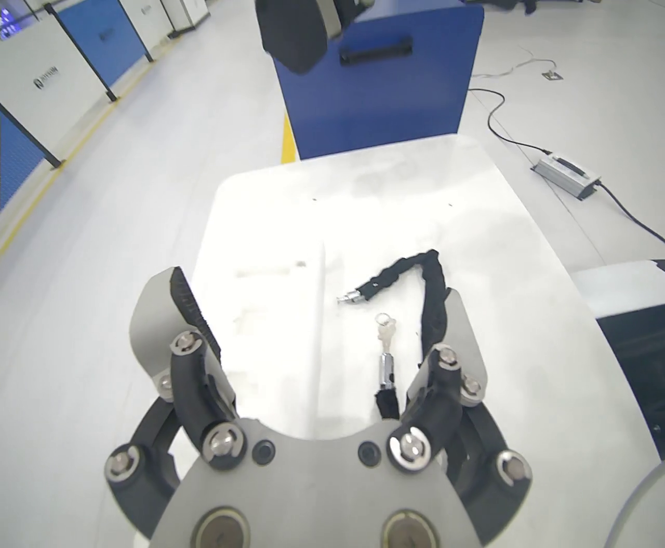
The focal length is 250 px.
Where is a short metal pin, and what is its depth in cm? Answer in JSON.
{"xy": [347, 297], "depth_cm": 37.9}
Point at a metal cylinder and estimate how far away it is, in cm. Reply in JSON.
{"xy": [386, 368], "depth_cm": 30.8}
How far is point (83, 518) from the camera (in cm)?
77.6
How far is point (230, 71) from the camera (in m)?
2.745
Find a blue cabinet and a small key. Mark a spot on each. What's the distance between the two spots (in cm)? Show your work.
Blue cabinet: at (374, 83), depth ≈ 50.9 cm
Small key: at (386, 327), depth ≈ 34.6 cm
Gap across the image ≈ 48.1 cm
Depth gap = 50.9 − 34.6 = 16.3 cm
Straight-line distance = √(gap across the image² + depth gap²) = √(48.1² + 16.3²) = 50.8 cm
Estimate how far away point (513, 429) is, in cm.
25.7
